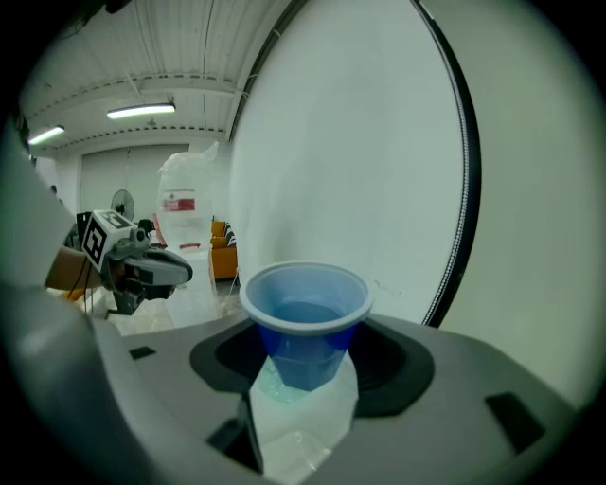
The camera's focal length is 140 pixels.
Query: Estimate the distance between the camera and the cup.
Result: About 0.116 metres
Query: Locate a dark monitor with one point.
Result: Not in frame
